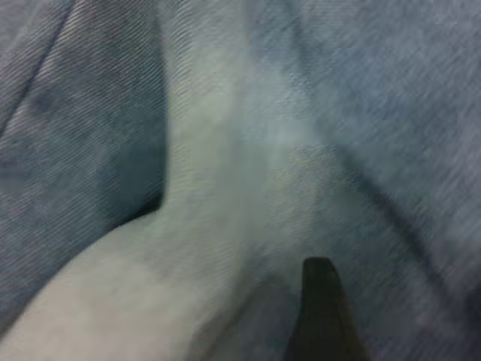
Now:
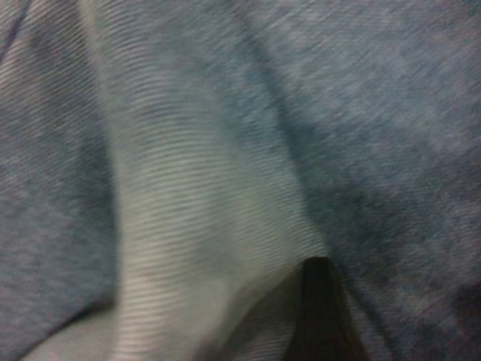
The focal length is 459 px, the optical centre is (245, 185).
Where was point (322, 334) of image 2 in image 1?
on the gripper
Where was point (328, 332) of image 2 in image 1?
on the gripper
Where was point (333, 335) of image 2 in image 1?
on the gripper
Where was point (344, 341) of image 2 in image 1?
on the gripper
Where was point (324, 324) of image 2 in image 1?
on the gripper
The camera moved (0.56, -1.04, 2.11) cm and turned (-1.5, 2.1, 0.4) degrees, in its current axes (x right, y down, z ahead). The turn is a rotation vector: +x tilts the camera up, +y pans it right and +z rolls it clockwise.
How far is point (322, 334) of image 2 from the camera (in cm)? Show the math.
Match in image 1: it moves with the camera, so can't triangulate
Depth by eye ≈ 8.9 cm
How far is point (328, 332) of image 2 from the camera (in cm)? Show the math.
Match in image 1: it moves with the camera, so can't triangulate
Depth by eye ≈ 8.9 cm
